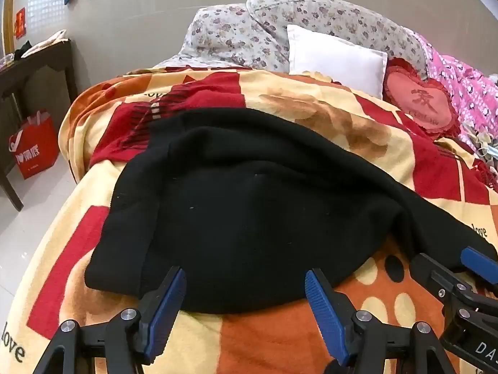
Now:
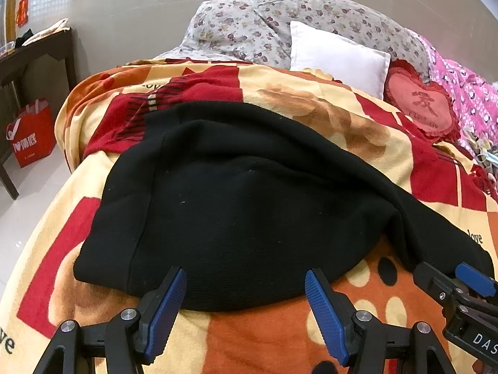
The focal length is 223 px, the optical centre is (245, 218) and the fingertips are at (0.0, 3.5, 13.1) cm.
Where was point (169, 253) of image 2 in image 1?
[181, 257]
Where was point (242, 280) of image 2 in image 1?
[254, 282]
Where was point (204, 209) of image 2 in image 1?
[214, 214]
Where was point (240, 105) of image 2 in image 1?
[243, 110]
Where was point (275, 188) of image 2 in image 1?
[282, 191]
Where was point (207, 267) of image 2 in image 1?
[219, 270]
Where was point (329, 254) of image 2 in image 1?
[337, 254]
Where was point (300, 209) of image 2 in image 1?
[307, 211]
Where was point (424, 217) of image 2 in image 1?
[429, 214]
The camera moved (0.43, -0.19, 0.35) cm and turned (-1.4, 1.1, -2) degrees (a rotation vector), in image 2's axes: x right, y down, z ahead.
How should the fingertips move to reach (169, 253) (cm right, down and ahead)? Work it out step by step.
In image 1: (181, 257)
Lens distortion: small
With the camera's turn undone = (181, 257) rotated by (1.4, -1.1, 2) degrees = (175, 249)
Parallax in x = 175 - 169 = 6 px, too small to triangulate
Estimated depth ≈ 15.7 cm
Right of the camera ≈ -5.6 cm
Down from the camera ≈ 2.6 cm
Offset = (right, down, depth) - fingertips = (-5.6, 2.6, 15.7) - (0.0, 3.5, 13.1) = (-5.6, -0.9, 2.6) cm
Is that point where the fingertips would close? no
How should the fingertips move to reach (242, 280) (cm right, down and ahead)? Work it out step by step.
In image 1: (254, 282)
Lens distortion: small
With the camera's turn undone = (254, 282) rotated by (1.4, -1.1, 2) degrees = (248, 276)
Parallax in x = 248 - 242 = 6 px, too small to triangulate
Estimated depth ≈ 15.9 cm
Right of the camera ≈ -0.2 cm
Down from the camera ≈ 4.6 cm
Offset = (right, down, depth) - fingertips = (-0.2, 4.6, 15.9) - (0.0, 3.5, 13.1) = (-0.2, 1.1, 2.8) cm
Is that point where the fingertips would close? no
